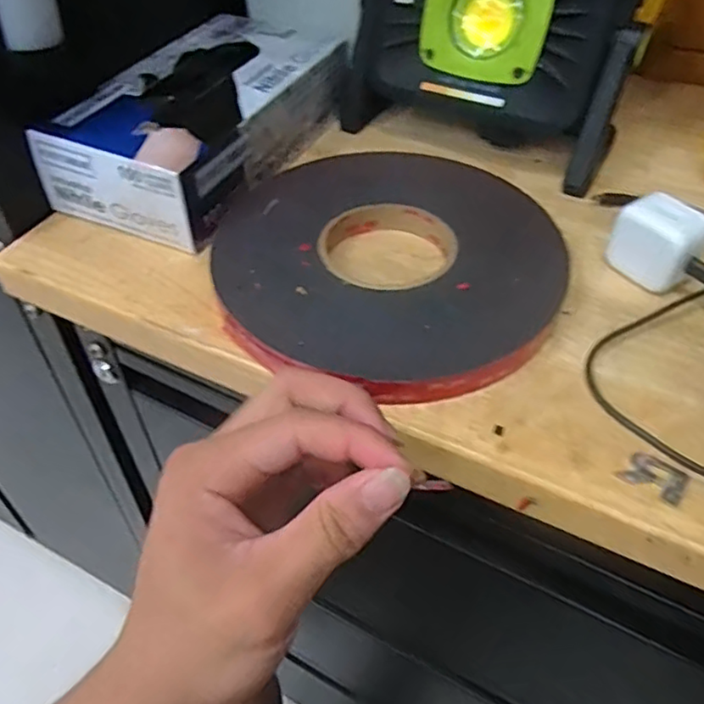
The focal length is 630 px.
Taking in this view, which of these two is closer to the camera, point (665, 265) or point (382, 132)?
point (665, 265)

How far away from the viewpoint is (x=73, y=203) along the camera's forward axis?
41.8 cm

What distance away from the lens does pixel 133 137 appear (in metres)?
0.379

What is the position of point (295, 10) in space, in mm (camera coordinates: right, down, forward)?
(-45, -271, 483)

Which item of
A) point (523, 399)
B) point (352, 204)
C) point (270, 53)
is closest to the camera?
point (523, 399)

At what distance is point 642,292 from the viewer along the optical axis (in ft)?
1.234

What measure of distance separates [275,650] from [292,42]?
42.8cm

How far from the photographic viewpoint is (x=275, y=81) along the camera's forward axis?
43.3 centimetres

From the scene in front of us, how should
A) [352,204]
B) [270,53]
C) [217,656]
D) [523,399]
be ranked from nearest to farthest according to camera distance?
[217,656] < [523,399] < [352,204] < [270,53]

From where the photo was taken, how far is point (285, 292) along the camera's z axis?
351 millimetres

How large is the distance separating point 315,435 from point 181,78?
320 mm

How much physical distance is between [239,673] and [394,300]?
19.9cm

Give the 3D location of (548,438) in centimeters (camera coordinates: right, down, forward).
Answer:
(9.4, 4.1, 30.8)

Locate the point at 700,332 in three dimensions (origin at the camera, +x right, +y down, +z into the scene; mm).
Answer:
(194, -12, 355)

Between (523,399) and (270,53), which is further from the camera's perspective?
(270,53)

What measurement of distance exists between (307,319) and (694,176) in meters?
0.315

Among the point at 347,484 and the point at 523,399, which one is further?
the point at 523,399

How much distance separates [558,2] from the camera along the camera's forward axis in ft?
1.297

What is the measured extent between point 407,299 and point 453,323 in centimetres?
3.0

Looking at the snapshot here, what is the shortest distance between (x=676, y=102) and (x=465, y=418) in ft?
1.264

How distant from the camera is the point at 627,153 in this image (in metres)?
0.470

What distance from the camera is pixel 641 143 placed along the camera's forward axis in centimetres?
47.7

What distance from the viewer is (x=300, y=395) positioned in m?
0.256
